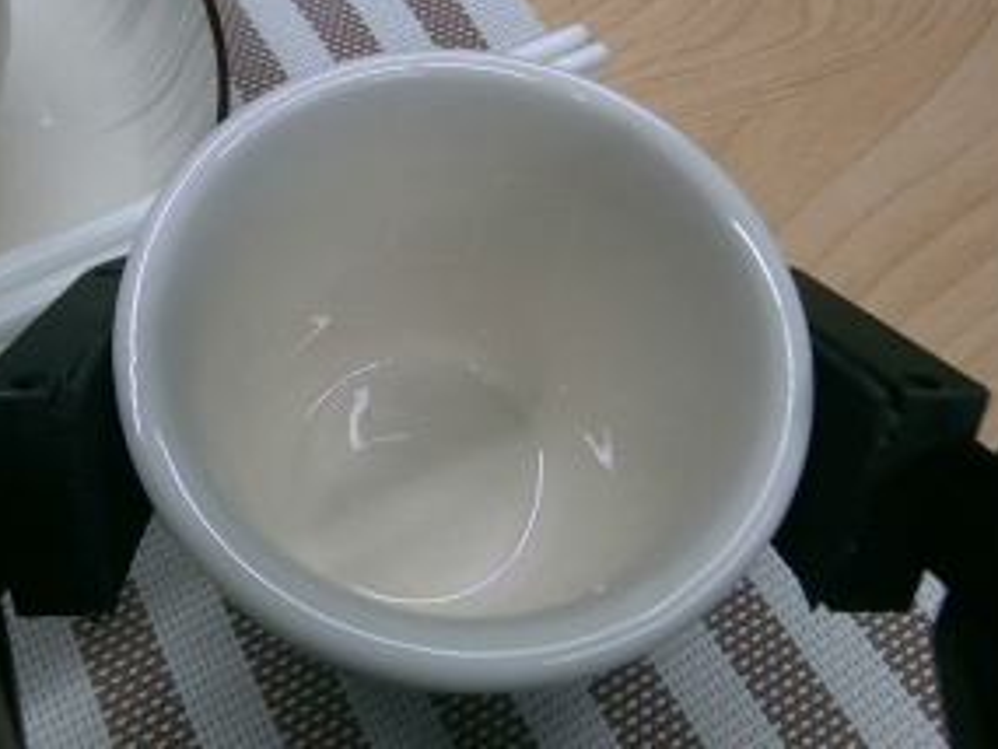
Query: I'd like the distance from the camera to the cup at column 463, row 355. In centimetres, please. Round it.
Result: About 12 cm.
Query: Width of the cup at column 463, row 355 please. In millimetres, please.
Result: About 69 mm.
